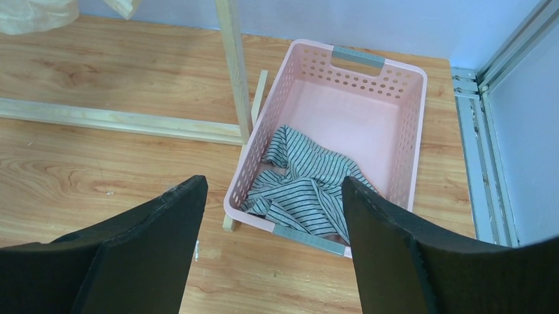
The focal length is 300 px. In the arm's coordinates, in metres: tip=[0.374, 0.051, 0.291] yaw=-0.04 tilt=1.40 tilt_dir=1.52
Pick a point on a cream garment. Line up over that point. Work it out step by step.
Cream garment: at (34, 3)
Going straight down, the gripper lands at: (276, 268)
Error right in the image ≈ -0.214 m
Error up in the image ≈ 0.181 m
Image right, in the arm's axes = (cos(yaw), sin(yaw)) = (cos(-0.04), sin(-0.04)) = (0.999, -0.040)
Image up, in the arm's axes = (-sin(yaw), cos(yaw)) = (0.040, 0.999)
Move = error right × image right + error up × image up = -0.214 × (0.999, -0.040) + 0.181 × (0.040, 0.999) = (-0.207, 0.189) m
Target = tip + move = (0.374, 0.051) + (-0.207, 0.189) = (0.167, 0.240) m
Length of the move = √((-0.207)² + 0.189²) = 0.280 m
Lined up before the move (within 0.02 m)? 0.280 ≥ 0.02, so no
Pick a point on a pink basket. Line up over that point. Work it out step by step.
Pink basket: at (357, 111)
Going straight down, the gripper lands at: (276, 268)
Error right in the image ≈ 0.132 m
Error up in the image ≈ 0.245 m
Image right, in the arm's axes = (cos(yaw), sin(yaw)) = (cos(-0.04), sin(-0.04)) = (0.999, -0.040)
Image up, in the arm's axes = (-sin(yaw), cos(yaw)) = (0.040, 0.999)
Move = error right × image right + error up × image up = 0.132 × (0.999, -0.040) + 0.245 × (0.040, 0.999) = (0.142, 0.239) m
Target = tip + move = (0.374, 0.051) + (0.142, 0.239) = (0.516, 0.290) m
Length of the move = √(0.142² + 0.239²) = 0.278 m
Lined up before the move (within 0.02 m)? 0.278 ≥ 0.02, so no
